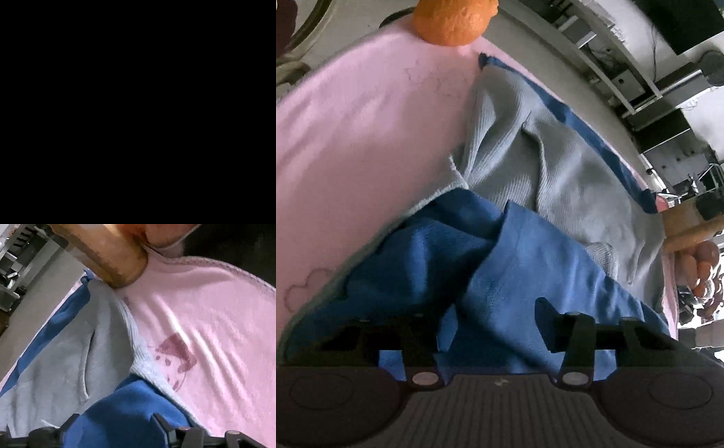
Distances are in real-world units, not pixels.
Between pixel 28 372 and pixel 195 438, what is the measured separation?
43.2 centimetres

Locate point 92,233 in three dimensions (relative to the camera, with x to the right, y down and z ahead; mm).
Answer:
(-63, -152, 301)

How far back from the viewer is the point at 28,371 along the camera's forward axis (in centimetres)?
43.2

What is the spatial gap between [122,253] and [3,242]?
211.4 cm

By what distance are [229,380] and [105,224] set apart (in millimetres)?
270

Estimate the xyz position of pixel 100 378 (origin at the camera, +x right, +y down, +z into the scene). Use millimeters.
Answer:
(-50, 58, 299)

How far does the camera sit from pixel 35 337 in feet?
1.629

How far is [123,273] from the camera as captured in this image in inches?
14.25

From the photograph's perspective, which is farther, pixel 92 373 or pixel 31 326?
pixel 31 326

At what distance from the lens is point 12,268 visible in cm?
198.7

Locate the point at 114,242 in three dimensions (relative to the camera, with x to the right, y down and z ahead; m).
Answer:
(-0.033, -0.146, 0.325)

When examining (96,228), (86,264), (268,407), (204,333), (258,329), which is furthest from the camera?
(86,264)

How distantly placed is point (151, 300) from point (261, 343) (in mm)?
172

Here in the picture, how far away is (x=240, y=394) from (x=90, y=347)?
0.228 m

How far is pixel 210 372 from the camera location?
222 millimetres

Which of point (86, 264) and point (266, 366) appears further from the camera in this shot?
point (86, 264)

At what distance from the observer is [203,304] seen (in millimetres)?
269

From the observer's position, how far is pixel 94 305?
14.89 inches

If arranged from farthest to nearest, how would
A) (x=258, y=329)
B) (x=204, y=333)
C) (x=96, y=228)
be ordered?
1. (x=96, y=228)
2. (x=204, y=333)
3. (x=258, y=329)

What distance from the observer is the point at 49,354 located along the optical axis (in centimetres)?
40.2

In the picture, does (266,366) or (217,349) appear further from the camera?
(217,349)

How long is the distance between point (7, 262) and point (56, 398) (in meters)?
2.157

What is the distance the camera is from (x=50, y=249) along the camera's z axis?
203.7 cm
